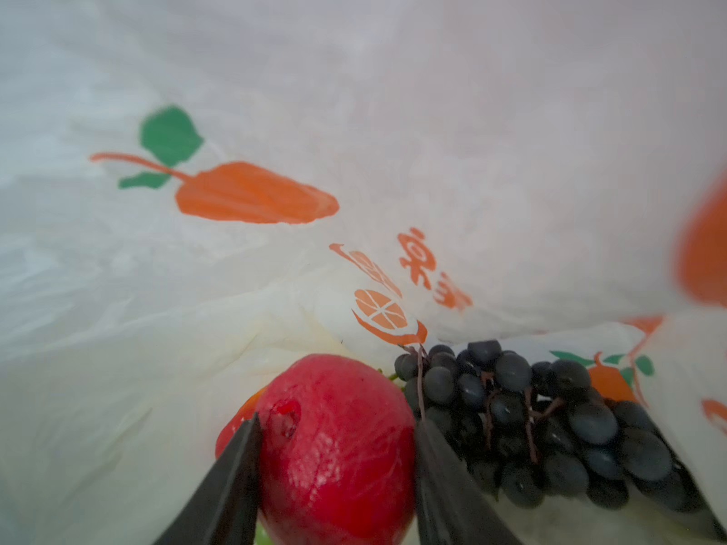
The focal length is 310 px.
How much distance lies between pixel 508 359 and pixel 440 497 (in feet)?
0.437

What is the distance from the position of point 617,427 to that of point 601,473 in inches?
0.83

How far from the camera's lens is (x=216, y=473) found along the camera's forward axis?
2.55 inches

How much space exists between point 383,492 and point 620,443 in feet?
0.450

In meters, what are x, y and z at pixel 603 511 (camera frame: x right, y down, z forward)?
(0.120, 0.113, 0.168)

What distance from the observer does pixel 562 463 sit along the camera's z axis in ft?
0.512

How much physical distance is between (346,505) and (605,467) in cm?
14.1

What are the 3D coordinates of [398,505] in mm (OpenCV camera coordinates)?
(8, 54, 78)

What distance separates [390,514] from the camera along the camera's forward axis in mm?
77

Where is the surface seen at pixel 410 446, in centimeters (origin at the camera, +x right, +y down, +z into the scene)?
(1.3, 4.5, 8.8)

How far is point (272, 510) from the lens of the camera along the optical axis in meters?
0.075

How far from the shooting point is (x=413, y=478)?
78 millimetres

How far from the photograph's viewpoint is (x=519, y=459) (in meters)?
0.164

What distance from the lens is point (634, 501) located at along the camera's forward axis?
0.553 feet

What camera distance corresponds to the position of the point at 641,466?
146mm

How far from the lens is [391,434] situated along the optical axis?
89 mm
